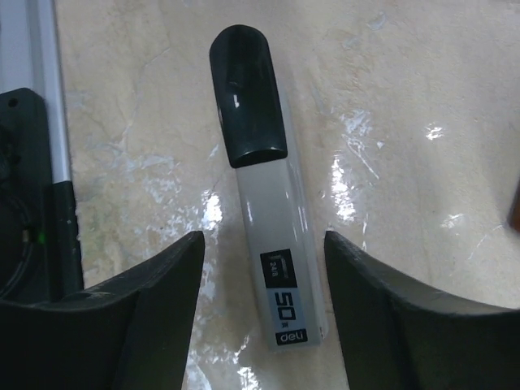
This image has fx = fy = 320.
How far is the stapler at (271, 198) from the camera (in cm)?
13.7
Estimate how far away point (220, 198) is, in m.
0.186
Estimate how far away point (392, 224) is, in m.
0.172
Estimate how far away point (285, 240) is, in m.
0.133
